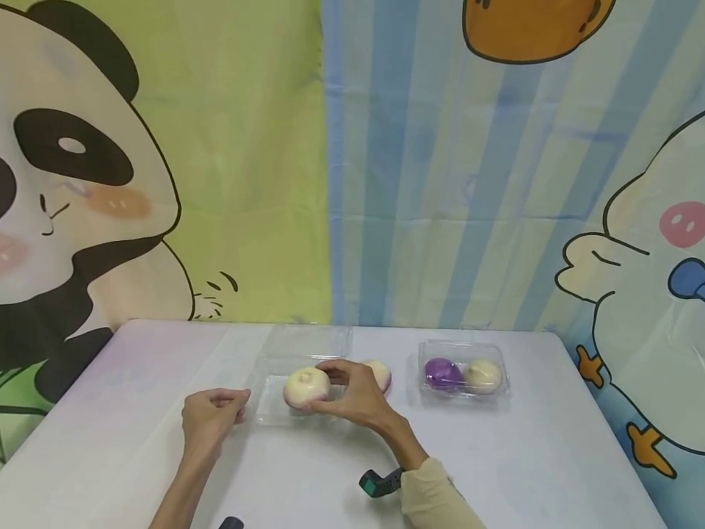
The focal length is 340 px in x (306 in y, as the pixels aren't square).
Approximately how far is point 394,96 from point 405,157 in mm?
95

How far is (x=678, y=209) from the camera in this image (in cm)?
52.8

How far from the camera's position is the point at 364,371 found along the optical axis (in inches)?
22.06

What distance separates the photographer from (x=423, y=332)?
798 mm

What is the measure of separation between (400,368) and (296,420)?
224mm

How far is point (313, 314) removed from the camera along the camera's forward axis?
797mm

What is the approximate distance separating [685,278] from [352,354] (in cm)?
62.2

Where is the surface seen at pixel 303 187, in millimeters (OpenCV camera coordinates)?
(-79, -140, 579)

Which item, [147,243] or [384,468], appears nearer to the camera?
[384,468]

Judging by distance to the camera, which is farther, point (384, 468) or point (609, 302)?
point (609, 302)

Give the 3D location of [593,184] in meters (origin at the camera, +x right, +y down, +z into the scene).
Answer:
(0.428, -0.159, 0.567)

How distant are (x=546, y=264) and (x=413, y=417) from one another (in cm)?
43.7

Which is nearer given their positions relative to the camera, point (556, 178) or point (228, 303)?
point (556, 178)

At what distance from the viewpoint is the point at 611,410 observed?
0.638 meters

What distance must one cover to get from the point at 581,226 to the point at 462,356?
372mm

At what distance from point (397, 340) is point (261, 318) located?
1.032 feet

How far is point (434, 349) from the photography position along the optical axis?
68.2 cm

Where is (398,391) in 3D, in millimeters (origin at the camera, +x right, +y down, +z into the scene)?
(92, 278, 670)

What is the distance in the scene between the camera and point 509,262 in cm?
67.7

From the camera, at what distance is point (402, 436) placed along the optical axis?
1.627 ft

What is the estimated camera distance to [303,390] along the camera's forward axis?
56.1 centimetres
